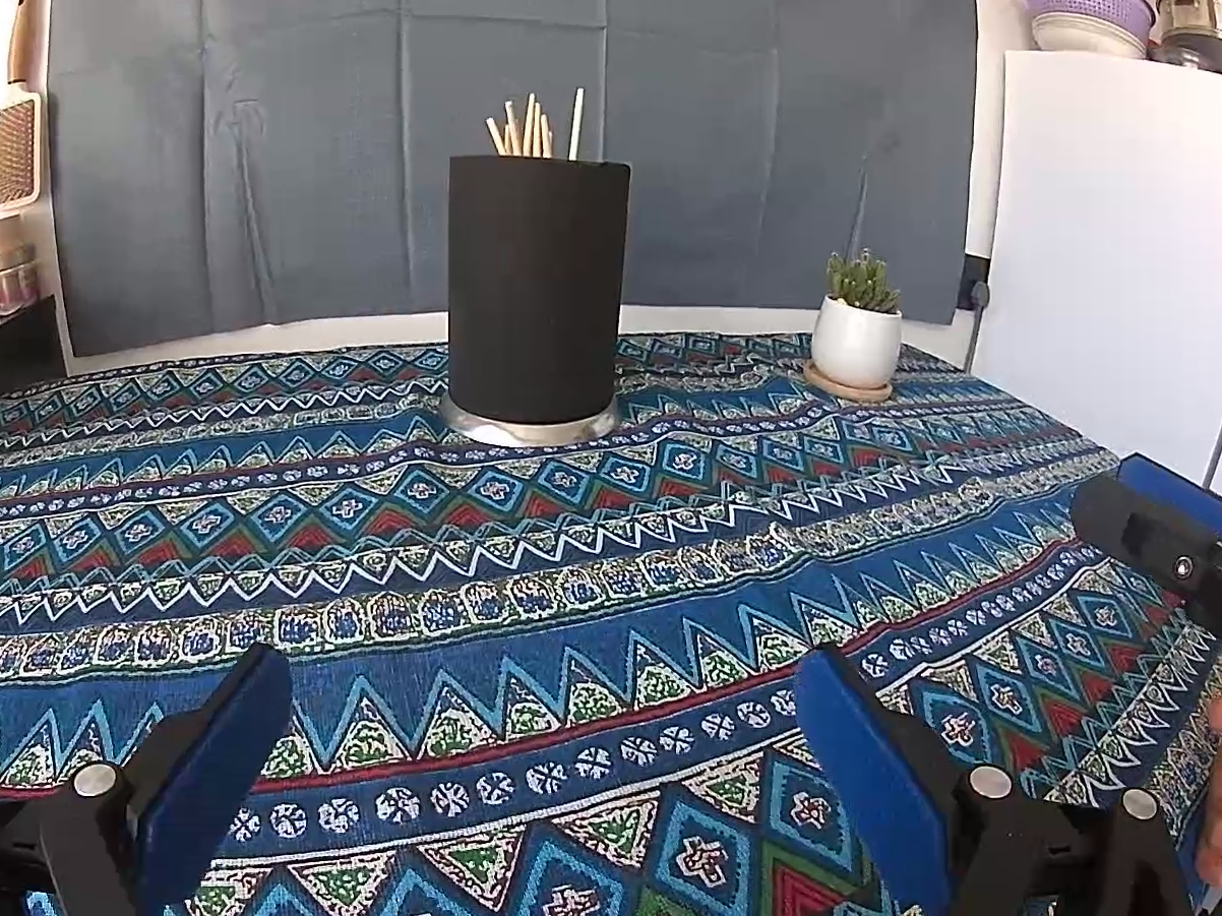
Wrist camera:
A hand reaching in from which edge of the photo is more likely to knock the potted plant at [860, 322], left or right?
=> right
If the camera had to dodge the potted plant, which way should it dodge, right or left?
=> left
